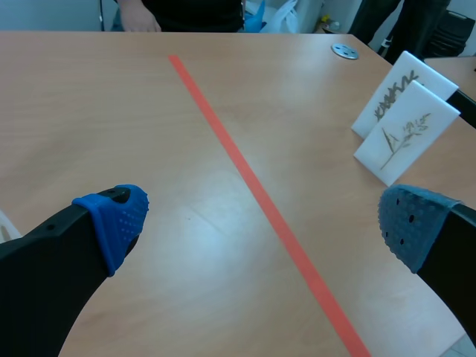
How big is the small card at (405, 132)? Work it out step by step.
Real size ≈ 13.8 cm
Opposite edges: (372, 171), (436, 97)
Size in pixels = sqrt((436 - 372)^2 + (171 - 97)^2) = 98 px
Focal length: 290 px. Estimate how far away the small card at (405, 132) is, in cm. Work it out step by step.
Distance from the camera = focal length * real size / size in pixels = 290 * 13.8 / 98 = 40.8 cm
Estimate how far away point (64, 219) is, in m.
0.079
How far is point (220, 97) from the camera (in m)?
0.504
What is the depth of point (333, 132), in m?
0.516
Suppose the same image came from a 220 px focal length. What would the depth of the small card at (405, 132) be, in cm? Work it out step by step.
Distance from the camera = focal length * real size / size in pixels = 220 * 13.8 / 98 = 31.0 cm
